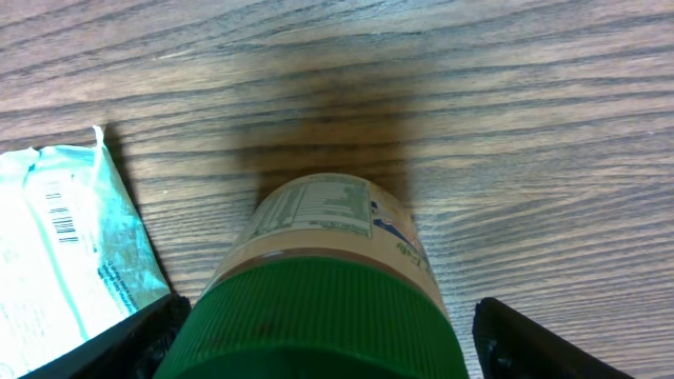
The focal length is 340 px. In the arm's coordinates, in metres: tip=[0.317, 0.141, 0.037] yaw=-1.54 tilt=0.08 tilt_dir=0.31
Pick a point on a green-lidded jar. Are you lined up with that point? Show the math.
Green-lidded jar: at (319, 306)
Going straight down, the gripper lands at: (336, 236)
Error right in the picture ≈ -0.002 m
Error up in the picture ≈ 0.025 m (as if seen from straight overhead; perspective puts the point's pixel below the landing spot)
Picture right, in the arm's axes = (cos(yaw), sin(yaw)) = (cos(-1.54), sin(-1.54)) = (0.031, -1.000)
Picture up, in the arm's axes = (-sin(yaw), cos(yaw)) = (1.000, 0.031)
Move = error right · picture right + error up · picture up = -0.002 · (0.031, -1.000) + 0.025 · (1.000, 0.031) = (0.025, 0.003) m
Goal = tip + move = (0.317, 0.141) + (0.025, 0.003) = (0.342, 0.144) m
Distance to move = √(0.025² + 0.003²) = 0.025 m
Lined up (within 0.02 m)? 0.025 ≥ 0.02, so no
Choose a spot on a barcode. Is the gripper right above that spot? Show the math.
Barcode: at (59, 212)
Going straight down, the gripper lands at: (336, 236)
Error right in the picture ≈ -0.098 m
Error up in the picture ≈ 0.016 m
Picture right, in the arm's axes = (cos(yaw), sin(yaw)) = (cos(-1.54), sin(-1.54)) = (0.031, -1.000)
Picture up, in the arm's axes = (-sin(yaw), cos(yaw)) = (1.000, 0.031)
Move = error right · picture right + error up · picture up = -0.098 · (0.031, -1.000) + 0.016 · (1.000, 0.031) = (0.013, 0.098) m
Goal = tip + move = (0.317, 0.141) + (0.013, 0.098) = (0.330, 0.239) m
Distance to move = √(0.013² + 0.098²) = 0.099 m
Lined up (within 0.02 m)? 0.099 ≥ 0.02, so no
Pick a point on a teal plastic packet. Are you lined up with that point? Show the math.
Teal plastic packet: at (82, 278)
Going straight down, the gripper lands at: (336, 236)
Error right in the picture ≈ -0.093 m
Error up in the picture ≈ -0.009 m
Picture right, in the arm's axes = (cos(yaw), sin(yaw)) = (cos(-1.54), sin(-1.54)) = (0.031, -1.000)
Picture up, in the arm's axes = (-sin(yaw), cos(yaw)) = (1.000, 0.031)
Move = error right · picture right + error up · picture up = -0.093 · (0.031, -1.000) + (-0.009) · (1.000, 0.031) = (-0.012, 0.093) m
Goal = tip + move = (0.317, 0.141) + (-0.012, 0.093) = (0.305, 0.234) m
Distance to move = √((-0.012)² + 0.093²) = 0.094 m
Lined up (within 0.02 m)? 0.094 ≥ 0.02, so no
